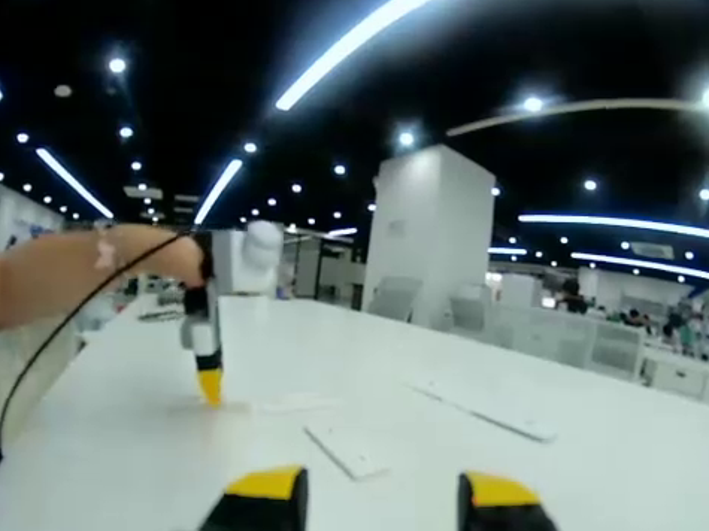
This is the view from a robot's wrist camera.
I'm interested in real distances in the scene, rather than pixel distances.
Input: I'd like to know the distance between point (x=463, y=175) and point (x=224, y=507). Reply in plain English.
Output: ~12.1 ft
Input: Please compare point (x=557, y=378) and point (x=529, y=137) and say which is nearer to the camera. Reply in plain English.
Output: I'd say point (x=557, y=378).
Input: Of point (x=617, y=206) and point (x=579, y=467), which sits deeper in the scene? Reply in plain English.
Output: That would be point (x=617, y=206).
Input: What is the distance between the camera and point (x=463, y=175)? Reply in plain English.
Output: That's 11.0 ft.
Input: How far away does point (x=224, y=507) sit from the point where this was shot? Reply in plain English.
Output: Somewhere near 0.2 ft.
